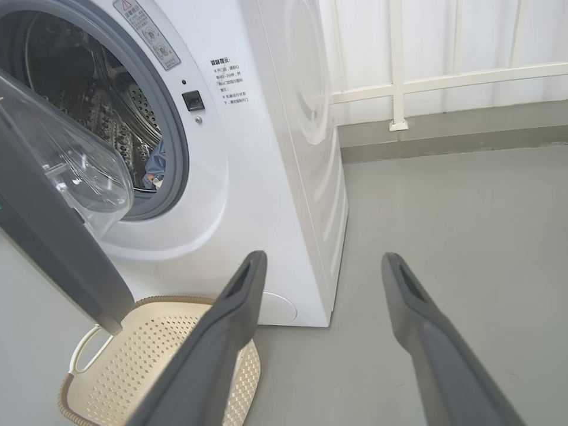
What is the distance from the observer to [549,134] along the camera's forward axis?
0.84 metres

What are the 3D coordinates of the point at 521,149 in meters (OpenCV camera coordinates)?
(0.801, -0.214, 0.883)

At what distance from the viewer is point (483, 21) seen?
2.771 feet

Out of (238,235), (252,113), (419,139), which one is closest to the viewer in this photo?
(252,113)

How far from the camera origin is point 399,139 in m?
1.00

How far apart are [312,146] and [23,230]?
372 millimetres

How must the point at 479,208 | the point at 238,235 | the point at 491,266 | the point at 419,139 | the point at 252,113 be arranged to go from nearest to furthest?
the point at 252,113 < the point at 238,235 < the point at 491,266 < the point at 479,208 < the point at 419,139

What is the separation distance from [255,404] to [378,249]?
1.381 feet

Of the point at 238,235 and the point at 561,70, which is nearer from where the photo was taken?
the point at 238,235

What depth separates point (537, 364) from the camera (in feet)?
1.30

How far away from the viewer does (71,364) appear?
0.50 m

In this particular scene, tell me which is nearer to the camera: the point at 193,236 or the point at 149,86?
the point at 149,86

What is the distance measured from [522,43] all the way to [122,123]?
3.997 ft

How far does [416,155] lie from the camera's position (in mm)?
1015

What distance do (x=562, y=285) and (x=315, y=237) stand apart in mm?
481

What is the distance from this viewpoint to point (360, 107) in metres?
1.10

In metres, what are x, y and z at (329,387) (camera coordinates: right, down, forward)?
(0.076, 0.292, 0.475)

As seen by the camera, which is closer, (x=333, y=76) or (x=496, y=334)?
(x=496, y=334)

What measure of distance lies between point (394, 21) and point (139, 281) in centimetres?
101.7

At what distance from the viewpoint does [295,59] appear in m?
0.40

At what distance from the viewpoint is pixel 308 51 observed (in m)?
0.46

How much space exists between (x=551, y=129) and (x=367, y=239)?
73.4 cm

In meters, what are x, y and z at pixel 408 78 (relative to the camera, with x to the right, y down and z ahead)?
(0.454, -0.491, 1.006)
